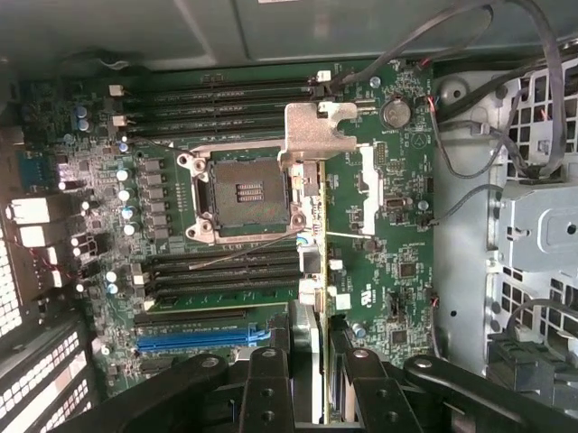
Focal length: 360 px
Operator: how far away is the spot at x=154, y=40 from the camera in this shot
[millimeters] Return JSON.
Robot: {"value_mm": 207}
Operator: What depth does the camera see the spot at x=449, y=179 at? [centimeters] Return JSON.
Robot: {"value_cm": 28.6}
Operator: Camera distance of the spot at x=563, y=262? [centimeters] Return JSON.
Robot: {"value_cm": 20.6}
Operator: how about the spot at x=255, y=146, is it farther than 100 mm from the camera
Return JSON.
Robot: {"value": true}
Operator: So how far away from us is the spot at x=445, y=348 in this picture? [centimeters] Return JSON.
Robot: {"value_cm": 31.8}
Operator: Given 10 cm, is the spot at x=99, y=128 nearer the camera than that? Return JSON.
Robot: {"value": false}
